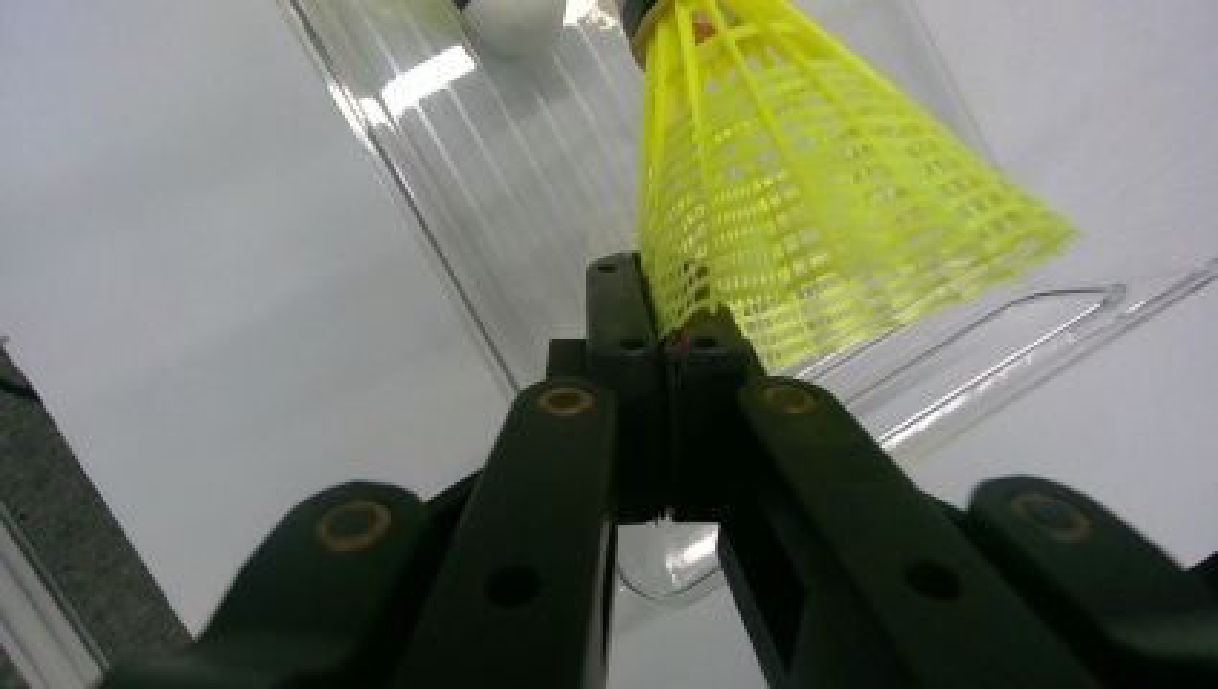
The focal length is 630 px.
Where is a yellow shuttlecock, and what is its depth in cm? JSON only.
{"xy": [831, 222], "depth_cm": 8.7}
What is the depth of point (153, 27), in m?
0.166
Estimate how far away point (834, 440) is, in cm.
7.3
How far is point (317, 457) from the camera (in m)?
0.175
